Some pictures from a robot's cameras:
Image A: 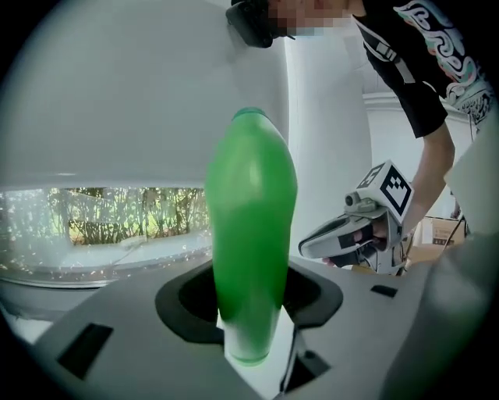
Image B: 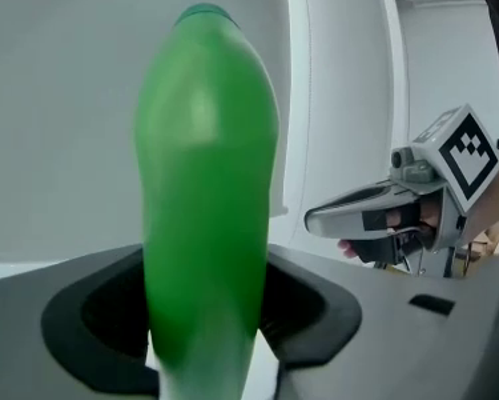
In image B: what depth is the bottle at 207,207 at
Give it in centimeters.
6.7 cm
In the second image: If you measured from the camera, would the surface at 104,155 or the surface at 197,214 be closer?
The surface at 197,214
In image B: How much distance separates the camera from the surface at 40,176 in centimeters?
14.2 cm
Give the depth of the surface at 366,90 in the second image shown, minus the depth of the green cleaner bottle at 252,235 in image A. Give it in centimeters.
28.4 cm
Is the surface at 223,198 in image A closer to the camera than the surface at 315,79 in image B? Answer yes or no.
Yes
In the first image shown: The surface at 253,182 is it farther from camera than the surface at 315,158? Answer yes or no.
No
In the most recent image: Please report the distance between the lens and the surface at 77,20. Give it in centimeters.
11.0 cm
